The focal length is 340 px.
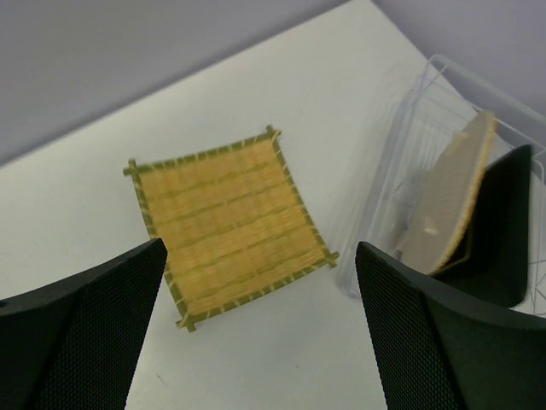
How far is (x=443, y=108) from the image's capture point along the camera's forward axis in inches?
25.54

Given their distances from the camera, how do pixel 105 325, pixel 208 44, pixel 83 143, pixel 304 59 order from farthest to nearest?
pixel 304 59 → pixel 208 44 → pixel 83 143 → pixel 105 325

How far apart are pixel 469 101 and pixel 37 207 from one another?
0.794 meters

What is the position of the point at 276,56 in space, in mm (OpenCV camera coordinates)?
(9, -261, 578)

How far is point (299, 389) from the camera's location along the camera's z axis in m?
0.404

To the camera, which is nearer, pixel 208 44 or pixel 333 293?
pixel 333 293

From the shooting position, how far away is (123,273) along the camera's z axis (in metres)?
0.110

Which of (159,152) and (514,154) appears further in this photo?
(159,152)

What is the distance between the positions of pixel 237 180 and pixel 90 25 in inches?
9.52

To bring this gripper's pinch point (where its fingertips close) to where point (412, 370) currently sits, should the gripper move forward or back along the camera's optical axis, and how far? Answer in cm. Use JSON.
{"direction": "back", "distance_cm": 6.0}

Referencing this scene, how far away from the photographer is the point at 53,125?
40.4 centimetres

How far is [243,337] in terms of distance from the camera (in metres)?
0.407

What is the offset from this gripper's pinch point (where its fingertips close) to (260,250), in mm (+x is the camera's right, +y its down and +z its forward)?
(-9, 40, 298)

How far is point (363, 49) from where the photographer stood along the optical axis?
0.644 metres

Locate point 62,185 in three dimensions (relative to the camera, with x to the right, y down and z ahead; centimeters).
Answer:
(-25.9, -2.6, 41.0)

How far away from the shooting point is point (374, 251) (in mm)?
129

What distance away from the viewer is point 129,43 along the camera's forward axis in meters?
0.385

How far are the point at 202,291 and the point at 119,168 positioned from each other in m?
0.195

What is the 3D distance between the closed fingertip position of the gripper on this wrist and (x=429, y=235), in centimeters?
27.7

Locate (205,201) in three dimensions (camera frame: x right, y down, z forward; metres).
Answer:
(-0.089, -0.008, 0.449)

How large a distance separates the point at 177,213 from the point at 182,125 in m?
0.136

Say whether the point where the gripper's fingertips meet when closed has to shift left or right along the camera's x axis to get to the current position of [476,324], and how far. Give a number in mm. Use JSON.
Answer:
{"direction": "right", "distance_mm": 45}

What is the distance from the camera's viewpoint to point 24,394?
7.0 cm

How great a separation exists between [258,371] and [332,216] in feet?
0.770

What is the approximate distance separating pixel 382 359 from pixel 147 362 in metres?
0.335

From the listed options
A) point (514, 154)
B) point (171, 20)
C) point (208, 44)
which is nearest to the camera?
point (514, 154)

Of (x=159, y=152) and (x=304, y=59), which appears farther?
(x=304, y=59)
